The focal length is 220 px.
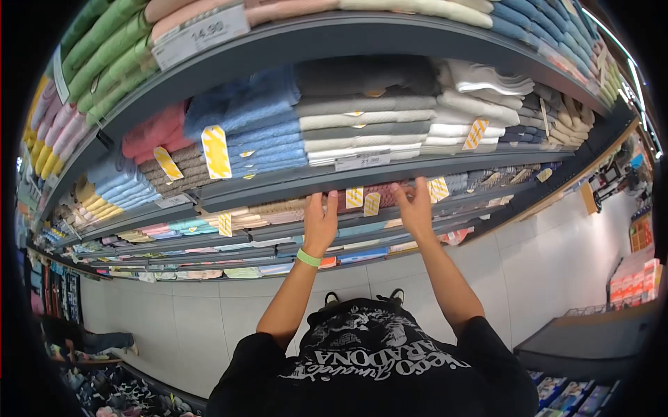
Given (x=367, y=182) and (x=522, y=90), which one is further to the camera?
(x=367, y=182)

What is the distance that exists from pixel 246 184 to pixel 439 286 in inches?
17.35

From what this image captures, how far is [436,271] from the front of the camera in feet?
1.304

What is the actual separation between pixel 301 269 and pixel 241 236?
334mm

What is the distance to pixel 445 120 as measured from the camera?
12.31 inches

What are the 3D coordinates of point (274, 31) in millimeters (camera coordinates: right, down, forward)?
(-58, -153, 129)

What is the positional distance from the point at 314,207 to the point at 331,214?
35 mm

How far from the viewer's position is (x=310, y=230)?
412 millimetres

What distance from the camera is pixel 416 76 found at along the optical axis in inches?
9.71

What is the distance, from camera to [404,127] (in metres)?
0.314

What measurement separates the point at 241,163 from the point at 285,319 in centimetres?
30.5

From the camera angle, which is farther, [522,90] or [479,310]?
[479,310]

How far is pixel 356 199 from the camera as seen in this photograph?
48.1 centimetres

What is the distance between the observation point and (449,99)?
0.252 meters

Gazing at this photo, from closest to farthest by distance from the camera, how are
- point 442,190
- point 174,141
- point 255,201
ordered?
1. point 174,141
2. point 255,201
3. point 442,190

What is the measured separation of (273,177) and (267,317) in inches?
10.96

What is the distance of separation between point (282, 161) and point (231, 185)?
0.412 feet

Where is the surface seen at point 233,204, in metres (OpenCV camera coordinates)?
(-0.246, -0.012, 0.439)

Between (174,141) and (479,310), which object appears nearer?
(174,141)

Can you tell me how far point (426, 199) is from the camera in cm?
41.6

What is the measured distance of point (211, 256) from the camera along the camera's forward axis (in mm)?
890

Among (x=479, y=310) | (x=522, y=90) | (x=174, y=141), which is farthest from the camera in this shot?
(x=479, y=310)

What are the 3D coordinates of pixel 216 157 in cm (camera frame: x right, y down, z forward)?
(-18.5, -7.8, 26.9)
